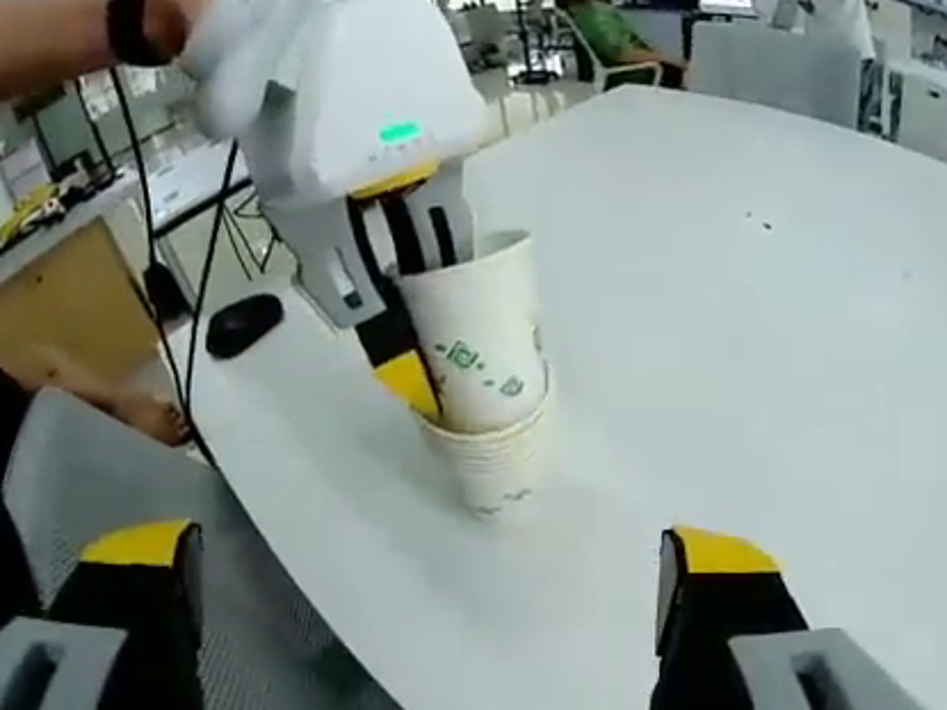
Question: Please work out how wide the white paper cup at 473,309 is.
Answer: 5.5 centimetres.

